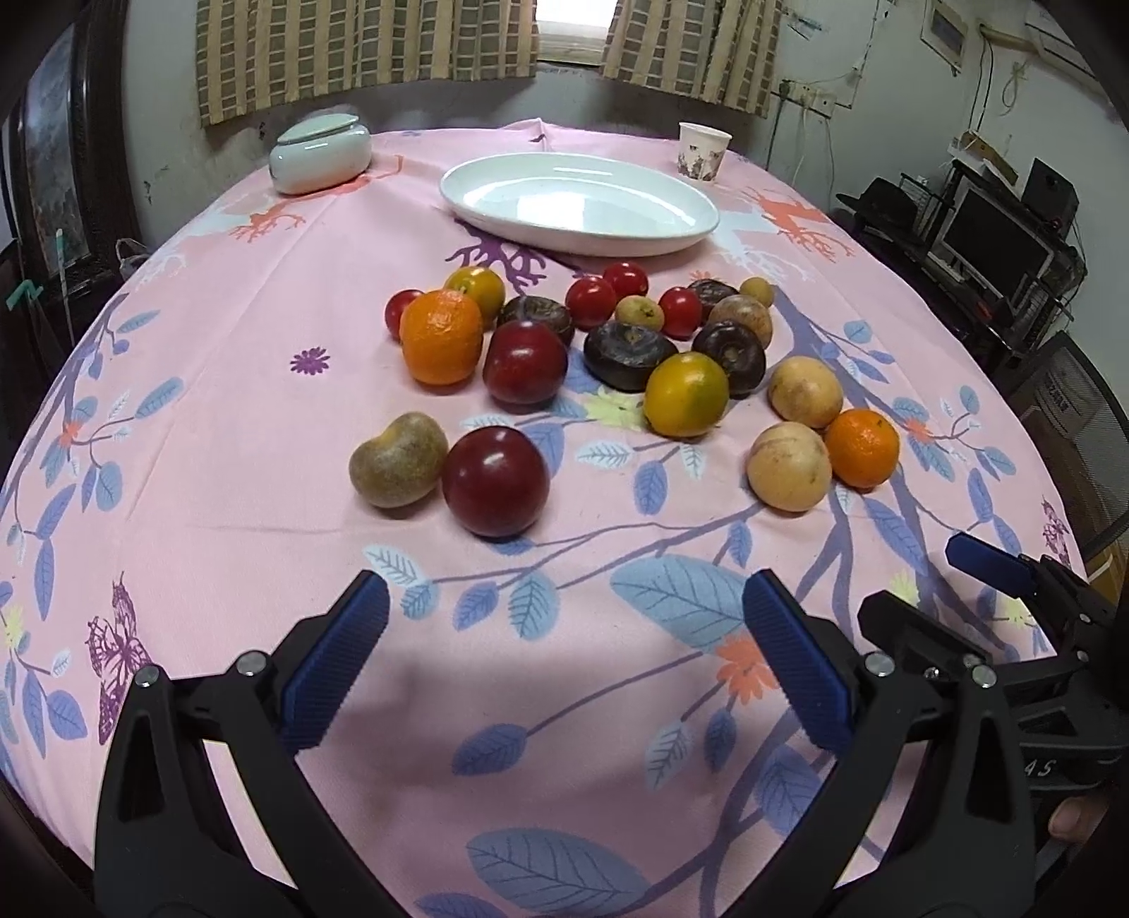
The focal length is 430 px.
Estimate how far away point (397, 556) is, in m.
0.149
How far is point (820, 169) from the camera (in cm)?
100.6
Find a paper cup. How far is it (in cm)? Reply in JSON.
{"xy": [703, 145], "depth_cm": 43.3}
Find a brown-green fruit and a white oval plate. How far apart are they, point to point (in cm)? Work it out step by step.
Brown-green fruit: at (397, 467), depth ≈ 14.3 cm
White oval plate: at (558, 202), depth ≈ 36.7 cm
Offset across the image ≈ 24.6 cm
Depth offset = 36.7 - 14.3 = 22.4 cm
Straight-line distance = √(offset across the image² + depth offset²) = √(24.6² + 22.4²) = 33.3 cm
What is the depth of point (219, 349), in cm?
20.6
